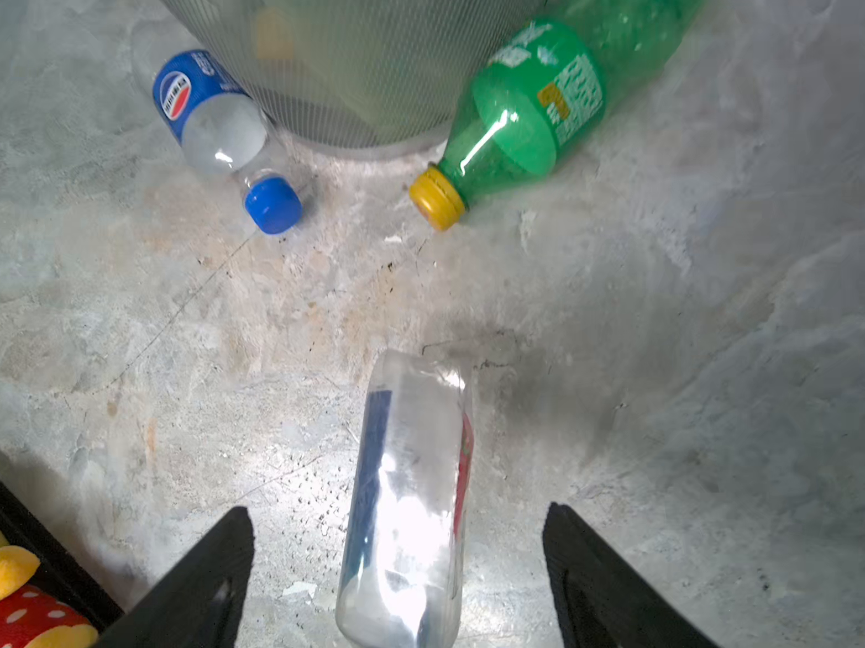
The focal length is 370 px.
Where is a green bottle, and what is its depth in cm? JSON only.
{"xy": [604, 37], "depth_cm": 18.5}
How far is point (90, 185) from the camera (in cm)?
31.8
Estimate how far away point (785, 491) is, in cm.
16.9
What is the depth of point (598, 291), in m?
0.202
